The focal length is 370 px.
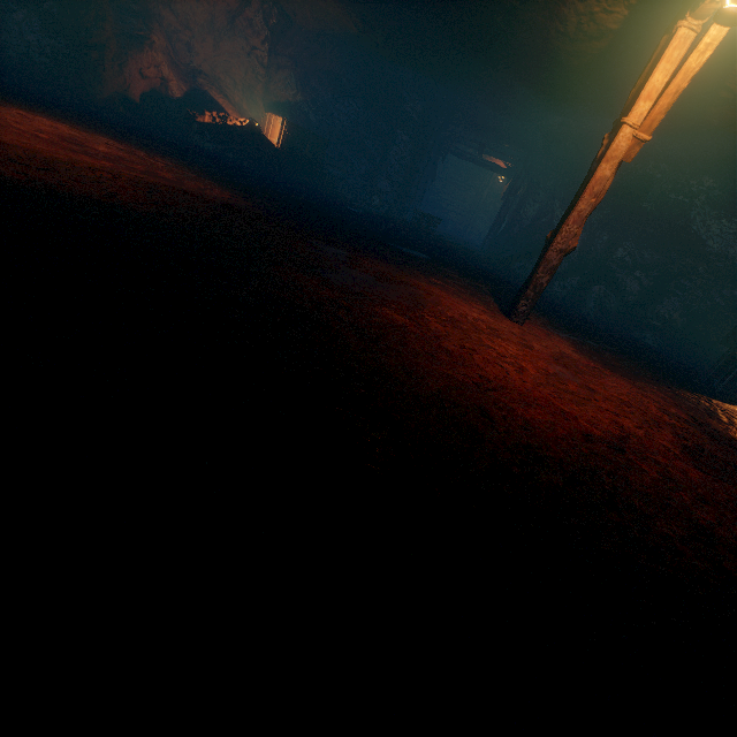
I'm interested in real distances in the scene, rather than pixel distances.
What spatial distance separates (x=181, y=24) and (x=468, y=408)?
16767 mm

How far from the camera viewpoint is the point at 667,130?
8570 millimetres

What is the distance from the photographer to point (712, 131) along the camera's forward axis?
8297 mm

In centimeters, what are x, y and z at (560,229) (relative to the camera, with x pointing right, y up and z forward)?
(280, 203, 539)

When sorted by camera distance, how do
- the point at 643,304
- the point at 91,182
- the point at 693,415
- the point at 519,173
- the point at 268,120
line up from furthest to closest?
the point at 519,173
the point at 268,120
the point at 643,304
the point at 693,415
the point at 91,182

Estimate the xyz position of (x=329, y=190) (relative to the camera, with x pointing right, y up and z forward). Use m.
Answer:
(-1.64, 7.58, 15.70)

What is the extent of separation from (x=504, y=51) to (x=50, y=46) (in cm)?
1167

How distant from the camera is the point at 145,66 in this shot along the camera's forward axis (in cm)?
1139

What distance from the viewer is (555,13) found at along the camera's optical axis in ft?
22.0

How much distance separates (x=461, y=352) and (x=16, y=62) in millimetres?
14183

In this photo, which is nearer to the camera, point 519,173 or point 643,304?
point 643,304

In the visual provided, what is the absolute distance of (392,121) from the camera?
52.9ft

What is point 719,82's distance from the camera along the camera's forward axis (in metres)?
6.56

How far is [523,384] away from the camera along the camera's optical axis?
339 centimetres

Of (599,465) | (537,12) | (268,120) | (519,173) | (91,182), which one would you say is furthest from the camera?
(519,173)

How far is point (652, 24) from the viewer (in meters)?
6.11

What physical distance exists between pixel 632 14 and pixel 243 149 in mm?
10520

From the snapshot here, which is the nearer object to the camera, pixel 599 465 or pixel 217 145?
pixel 599 465

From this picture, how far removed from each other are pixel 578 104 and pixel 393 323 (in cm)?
1002

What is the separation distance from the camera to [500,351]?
4035 millimetres

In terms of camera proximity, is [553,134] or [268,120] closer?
[553,134]

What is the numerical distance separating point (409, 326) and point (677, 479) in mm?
2393

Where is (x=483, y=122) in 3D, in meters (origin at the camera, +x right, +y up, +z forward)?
(4.64, 9.97, 14.94)
